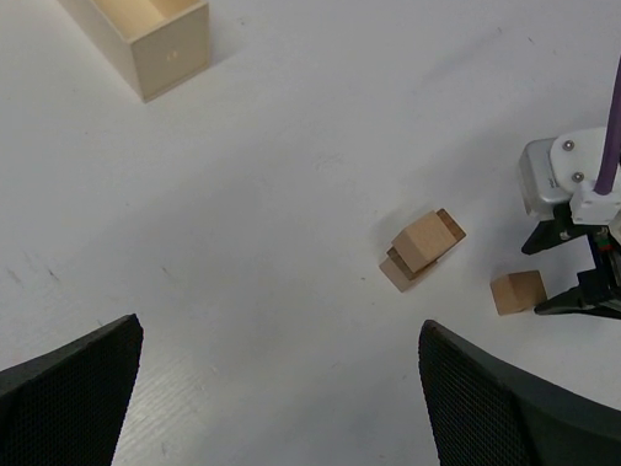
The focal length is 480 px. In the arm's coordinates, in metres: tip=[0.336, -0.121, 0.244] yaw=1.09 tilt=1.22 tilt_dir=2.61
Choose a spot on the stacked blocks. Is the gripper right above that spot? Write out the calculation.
Stacked blocks: at (423, 248)
Where the gripper would land: (250, 391)
Gap right in the image ≈ 0.117 m
Gap up in the image ≈ 0.096 m
Image right, in the arm's axes = (cos(yaw), sin(yaw)) = (cos(1.09), sin(1.09)) = (0.462, 0.887)
Image up, in the arm's axes = (-sin(yaw), cos(yaw)) = (-0.887, 0.462)
Move = gap right × image right + gap up × image up = 0.117 × (0.462, 0.887) + 0.096 × (-0.887, 0.462) = (-0.031, 0.148) m
Goal = tip + move = (0.336, -0.121) + (-0.031, 0.148) = (0.305, 0.027) m
Length of the move = √((-0.031)² + 0.148²) = 0.151 m
Lined up (within 0.02 m)? 0.151 ≥ 0.02, so no
